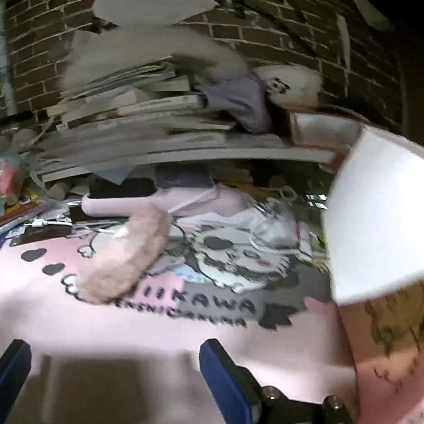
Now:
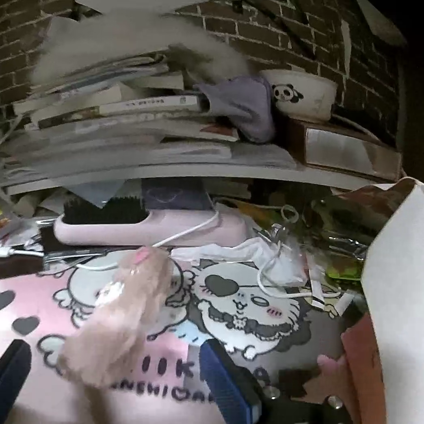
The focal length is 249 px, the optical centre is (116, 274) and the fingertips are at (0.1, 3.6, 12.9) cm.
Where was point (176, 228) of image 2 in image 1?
[180, 200]
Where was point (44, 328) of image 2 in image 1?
[68, 270]
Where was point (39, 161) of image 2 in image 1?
[69, 153]
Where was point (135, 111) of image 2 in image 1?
[148, 110]
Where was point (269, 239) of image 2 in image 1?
[264, 210]
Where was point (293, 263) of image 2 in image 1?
[285, 228]
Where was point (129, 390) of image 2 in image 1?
[131, 308]
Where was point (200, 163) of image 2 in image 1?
[199, 148]
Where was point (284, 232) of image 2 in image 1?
[278, 205]
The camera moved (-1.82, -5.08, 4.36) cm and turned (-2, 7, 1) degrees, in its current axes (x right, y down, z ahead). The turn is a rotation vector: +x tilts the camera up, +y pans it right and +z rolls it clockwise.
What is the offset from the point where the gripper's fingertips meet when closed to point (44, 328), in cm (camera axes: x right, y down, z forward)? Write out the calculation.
In image 1: (68, 270)
Lens distortion: small
Corrected for the turn = (68, 270) rotated by (2, -7, -1) degrees = (35, 262)
Shift in y = 262 − 328 = -66 px
Pixels from centre = 262 − 274 = -12 px
Depth = (focal length × move down − pixels from centre × move ahead) / shift = (249 × (-5.08) − (-12) × 4.36) / (-66) = (-1264.92 − (-52.32)) / (-66) = -1212.6 / (-66) = 18.4 cm
Right of the camera ≈ -5.5 cm
Down from the camera ≈ 4.2 cm
Offset = (right, down, depth) − fingertips = (-5.5, 4.2, 18.4) − (0.1, 3.6, 12.9) = (-5.6, 0.6, 5.5) cm
If I closed now, would that point be between the fingertips? no
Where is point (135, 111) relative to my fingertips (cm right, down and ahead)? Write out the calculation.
In image 1: (148, 110)
Lens distortion: too large to triangulate
Estimated depth ≈ 25.2 cm
Right of the camera ≈ 2.3 cm
Down from the camera ≈ -19.5 cm
Offset = (right, down, depth) − fingertips = (2.3, -19.5, 25.2) − (0.1, 3.6, 12.9) = (2.2, -23.1, 12.3) cm
If I closed now, would that point be between the fingertips? no
